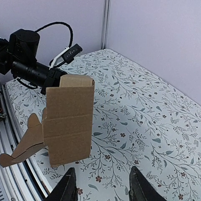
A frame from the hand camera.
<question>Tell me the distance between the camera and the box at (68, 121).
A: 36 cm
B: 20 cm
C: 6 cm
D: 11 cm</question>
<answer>B: 20 cm</answer>
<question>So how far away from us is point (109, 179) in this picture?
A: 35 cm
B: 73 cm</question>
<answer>A: 35 cm</answer>
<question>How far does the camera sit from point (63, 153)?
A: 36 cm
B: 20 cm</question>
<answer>B: 20 cm</answer>
